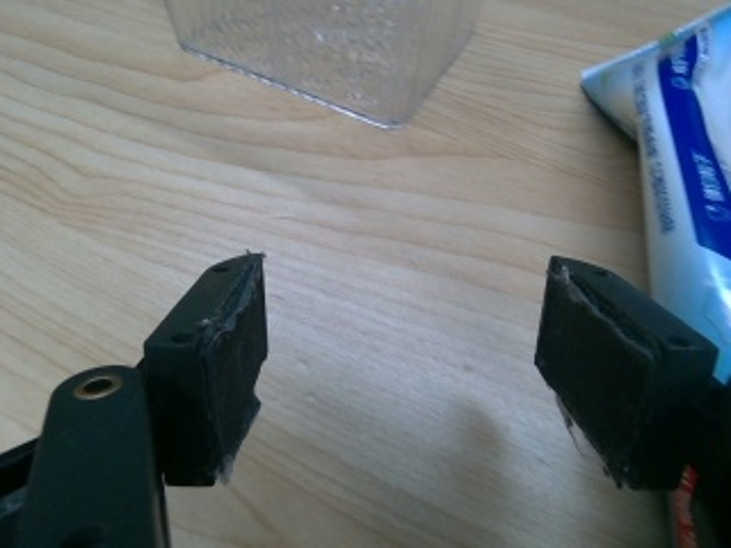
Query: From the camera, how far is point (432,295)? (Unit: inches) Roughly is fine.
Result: 5
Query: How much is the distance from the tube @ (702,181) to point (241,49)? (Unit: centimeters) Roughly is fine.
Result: 15
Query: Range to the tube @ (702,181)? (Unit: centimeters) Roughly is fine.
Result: 12
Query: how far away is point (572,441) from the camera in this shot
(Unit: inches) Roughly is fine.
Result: 5
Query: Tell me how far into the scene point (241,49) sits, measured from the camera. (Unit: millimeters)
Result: 179
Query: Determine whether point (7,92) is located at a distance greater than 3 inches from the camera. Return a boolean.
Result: True
